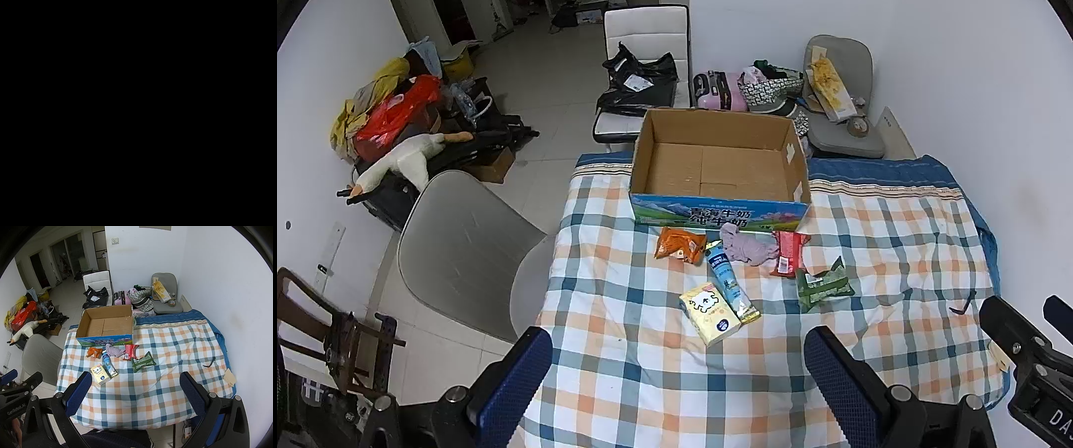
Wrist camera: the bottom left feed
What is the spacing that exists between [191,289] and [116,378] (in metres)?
1.182

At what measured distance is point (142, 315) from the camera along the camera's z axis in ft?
4.379

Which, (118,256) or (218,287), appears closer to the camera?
(218,287)

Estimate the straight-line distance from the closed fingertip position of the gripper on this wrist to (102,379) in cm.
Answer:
38.9

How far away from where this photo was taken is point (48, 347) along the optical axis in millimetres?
721

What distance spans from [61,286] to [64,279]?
29.32 inches

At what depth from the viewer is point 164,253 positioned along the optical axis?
94.3 cm

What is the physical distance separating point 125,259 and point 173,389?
140.8 cm

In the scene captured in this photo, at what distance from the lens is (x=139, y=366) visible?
51.3cm

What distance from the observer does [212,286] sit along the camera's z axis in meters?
0.620

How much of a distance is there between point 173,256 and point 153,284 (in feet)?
1.628

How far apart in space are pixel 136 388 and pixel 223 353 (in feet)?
2.050

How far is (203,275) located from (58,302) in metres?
3.156

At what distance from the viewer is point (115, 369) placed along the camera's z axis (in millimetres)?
530

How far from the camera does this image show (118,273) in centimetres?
118.9

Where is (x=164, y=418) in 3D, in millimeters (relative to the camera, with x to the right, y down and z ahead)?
(136, 360, 382)

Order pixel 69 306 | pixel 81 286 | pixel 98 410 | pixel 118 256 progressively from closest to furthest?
pixel 98 410
pixel 118 256
pixel 69 306
pixel 81 286

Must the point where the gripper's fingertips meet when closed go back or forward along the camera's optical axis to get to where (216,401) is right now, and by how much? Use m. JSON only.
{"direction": "back", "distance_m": 0.074}

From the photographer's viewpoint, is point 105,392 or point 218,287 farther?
point 218,287

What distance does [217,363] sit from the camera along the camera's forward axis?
0.530 m

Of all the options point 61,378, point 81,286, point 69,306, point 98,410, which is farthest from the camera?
point 81,286

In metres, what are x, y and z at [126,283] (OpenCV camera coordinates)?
(-0.132, -0.805, 1.312)

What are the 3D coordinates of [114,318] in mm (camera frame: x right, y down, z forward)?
(-153, -164, 734)

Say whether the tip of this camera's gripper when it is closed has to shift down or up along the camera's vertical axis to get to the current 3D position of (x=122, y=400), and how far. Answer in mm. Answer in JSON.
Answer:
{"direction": "down", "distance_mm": 240}

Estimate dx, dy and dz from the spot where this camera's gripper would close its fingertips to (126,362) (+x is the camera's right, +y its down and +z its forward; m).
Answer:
(-0.051, 0.074, 0.424)

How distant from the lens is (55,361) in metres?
0.795
